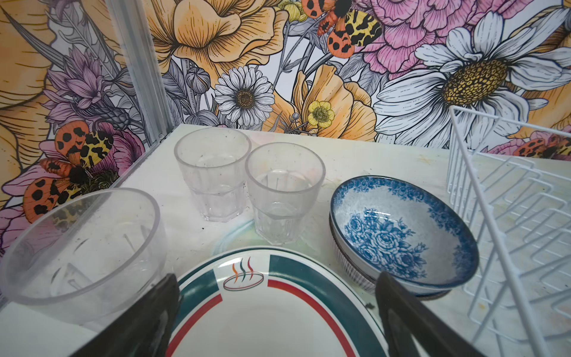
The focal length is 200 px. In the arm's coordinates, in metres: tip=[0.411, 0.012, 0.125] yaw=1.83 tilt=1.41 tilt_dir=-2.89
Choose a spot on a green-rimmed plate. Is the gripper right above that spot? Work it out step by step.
Green-rimmed plate: pixel (262, 327)
Spot straight below the gripper: (269, 352)
Error right in the image ≈ -0.006 m
Error up in the image ≈ 0.013 m
Image right, in the arm's axes = (cos(yaw), sin(yaw)) = (cos(1.83), sin(1.83)) = (-0.256, 0.967)
Image up, in the arm's axes = (-sin(yaw), cos(yaw)) = (-0.967, -0.256)
Move = error right × image right + error up × image up = -0.006 × (-0.256, 0.967) + 0.013 × (-0.967, -0.256) = (-0.011, -0.009) m
New position = tip + move = (0.411, 0.012) + (-0.011, -0.009) = (0.400, 0.003) m
Length of the move = √((-0.011)² + (-0.009)²) = 0.014 m
Lined up (within 0.02 m)? 0.014 < 0.02, so yes
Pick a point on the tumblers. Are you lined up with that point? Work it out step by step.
Tumblers: pixel (213, 173)
Spot straight below the gripper: (269, 352)
Error right in the image ≈ -0.060 m
Error up in the image ≈ 0.115 m
Image right, in the arm's axes = (cos(yaw), sin(yaw)) = (cos(1.83), sin(1.83)) = (-0.256, 0.967)
Image up, in the arm's axes = (-sin(yaw), cos(yaw)) = (-0.967, -0.256)
Move = error right × image right + error up × image up = -0.060 × (-0.256, 0.967) + 0.115 × (-0.967, -0.256) = (-0.096, -0.087) m
New position = tip + move = (0.411, 0.012) + (-0.096, -0.087) = (0.315, -0.075) m
Length of the move = √((-0.096)² + (-0.087)²) = 0.130 m
Lined up (within 0.02 m)? 0.130 ≥ 0.02, so no
